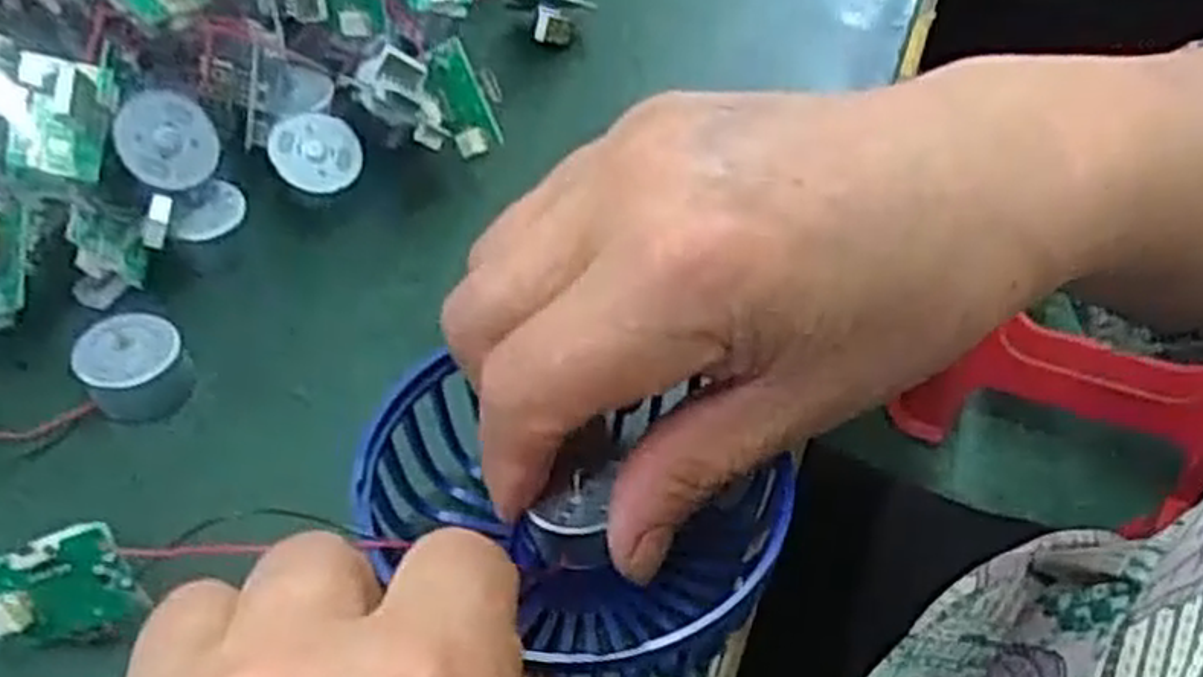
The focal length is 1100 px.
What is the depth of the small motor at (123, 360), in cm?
26.8
